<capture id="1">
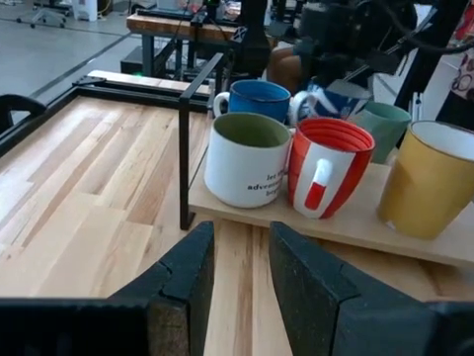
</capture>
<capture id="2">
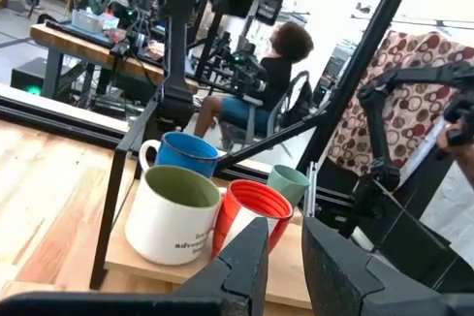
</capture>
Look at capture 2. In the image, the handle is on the left.
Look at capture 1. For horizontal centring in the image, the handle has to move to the left.
